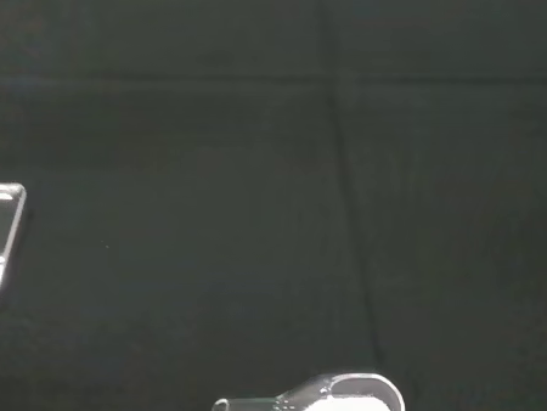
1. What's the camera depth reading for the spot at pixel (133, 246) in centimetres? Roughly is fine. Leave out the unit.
50
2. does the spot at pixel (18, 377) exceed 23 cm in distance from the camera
yes
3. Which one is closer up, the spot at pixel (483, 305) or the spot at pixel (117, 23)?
spot at pixel (483, 305)
